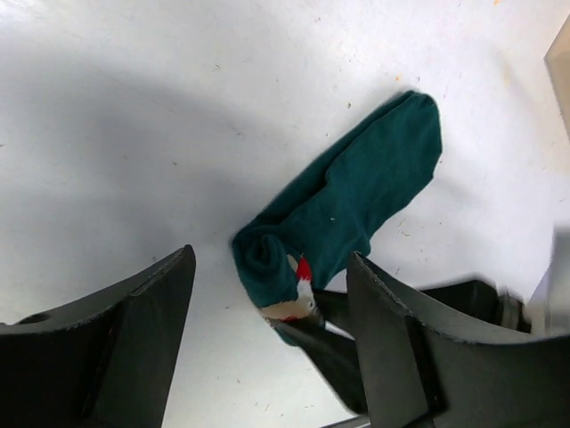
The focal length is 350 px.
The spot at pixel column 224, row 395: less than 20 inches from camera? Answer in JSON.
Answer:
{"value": true}
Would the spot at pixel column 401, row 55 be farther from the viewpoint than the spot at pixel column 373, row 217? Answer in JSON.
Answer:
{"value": false}
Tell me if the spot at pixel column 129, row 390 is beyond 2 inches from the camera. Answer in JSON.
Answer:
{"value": true}
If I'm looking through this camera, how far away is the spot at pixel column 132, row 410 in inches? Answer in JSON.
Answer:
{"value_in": 3.6}
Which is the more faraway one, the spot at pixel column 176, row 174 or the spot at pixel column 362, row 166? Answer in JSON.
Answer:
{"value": "spot at pixel column 362, row 166"}
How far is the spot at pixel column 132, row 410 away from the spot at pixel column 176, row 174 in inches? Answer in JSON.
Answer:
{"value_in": 4.2}
